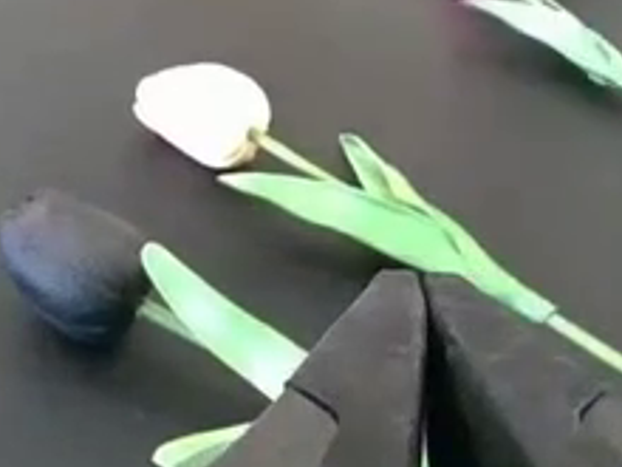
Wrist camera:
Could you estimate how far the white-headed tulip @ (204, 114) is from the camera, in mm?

313 millimetres

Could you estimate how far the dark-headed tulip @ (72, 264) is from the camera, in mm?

247 millimetres

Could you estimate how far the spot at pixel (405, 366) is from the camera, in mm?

79 millimetres

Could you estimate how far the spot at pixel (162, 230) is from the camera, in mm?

301 millimetres

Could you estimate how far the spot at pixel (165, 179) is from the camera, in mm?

318 millimetres

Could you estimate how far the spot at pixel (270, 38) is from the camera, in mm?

389 millimetres

